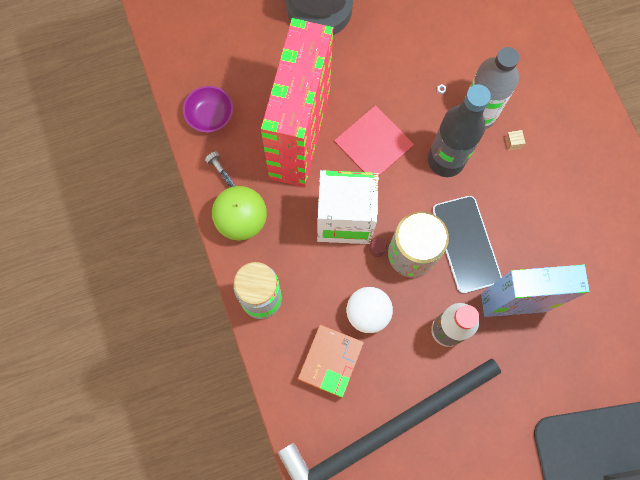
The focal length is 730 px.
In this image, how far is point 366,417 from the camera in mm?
1053

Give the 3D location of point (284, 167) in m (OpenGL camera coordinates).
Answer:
(-0.052, 0.106, -1.069)

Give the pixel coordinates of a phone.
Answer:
[468, 245]

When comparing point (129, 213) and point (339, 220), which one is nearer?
point (339, 220)

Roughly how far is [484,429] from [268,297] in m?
0.37

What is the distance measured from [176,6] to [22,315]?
86.4 cm

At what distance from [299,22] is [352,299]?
15.34 inches

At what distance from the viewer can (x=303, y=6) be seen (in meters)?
1.12

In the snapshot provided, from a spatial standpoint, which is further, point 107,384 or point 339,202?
point 107,384

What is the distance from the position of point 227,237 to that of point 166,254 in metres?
0.69

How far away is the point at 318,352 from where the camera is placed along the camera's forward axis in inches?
41.26

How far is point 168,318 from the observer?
1.69 m

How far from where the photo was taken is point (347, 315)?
3.459 feet

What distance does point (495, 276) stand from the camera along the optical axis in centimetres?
109.8

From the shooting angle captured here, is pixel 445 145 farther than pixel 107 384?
No

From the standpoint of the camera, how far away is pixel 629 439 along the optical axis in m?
1.04

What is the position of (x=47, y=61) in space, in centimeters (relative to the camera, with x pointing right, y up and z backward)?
(-69.0, 45.2, -184.8)

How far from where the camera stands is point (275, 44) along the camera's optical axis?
1197mm
